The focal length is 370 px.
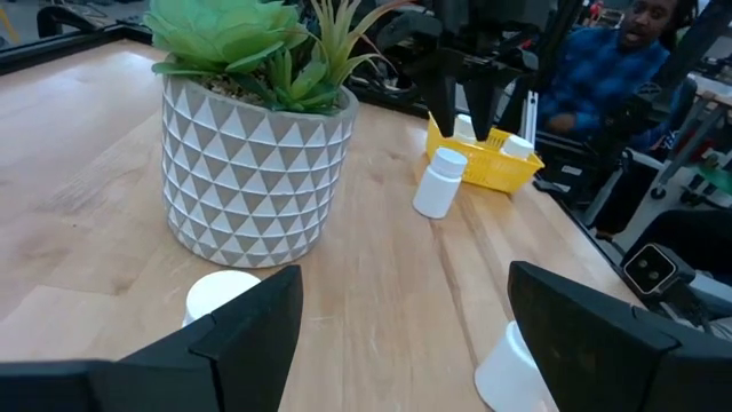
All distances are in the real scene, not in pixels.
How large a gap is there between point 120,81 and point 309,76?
38.5 cm

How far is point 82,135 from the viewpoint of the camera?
35.4 cm

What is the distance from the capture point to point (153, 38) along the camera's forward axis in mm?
220

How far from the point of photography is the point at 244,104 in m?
0.207

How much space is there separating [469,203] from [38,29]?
678 mm

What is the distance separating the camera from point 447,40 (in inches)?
12.98

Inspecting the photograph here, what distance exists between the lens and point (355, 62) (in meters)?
0.258

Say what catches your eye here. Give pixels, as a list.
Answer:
- person (623, 57)

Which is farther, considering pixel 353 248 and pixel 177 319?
pixel 353 248

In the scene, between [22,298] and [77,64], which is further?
[77,64]

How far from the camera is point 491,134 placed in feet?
1.915

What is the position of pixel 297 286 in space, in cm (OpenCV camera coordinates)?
(-1.9, 2.0, 9.9)

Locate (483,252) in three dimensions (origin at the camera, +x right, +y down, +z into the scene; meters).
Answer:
(0.117, 0.043, 0.379)

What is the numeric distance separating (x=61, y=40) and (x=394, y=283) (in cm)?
56.0

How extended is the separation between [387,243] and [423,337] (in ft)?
0.341

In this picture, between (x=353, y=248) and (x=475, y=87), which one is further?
(x=475, y=87)

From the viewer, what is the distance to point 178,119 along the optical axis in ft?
0.726

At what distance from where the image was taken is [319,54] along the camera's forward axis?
25.0 centimetres
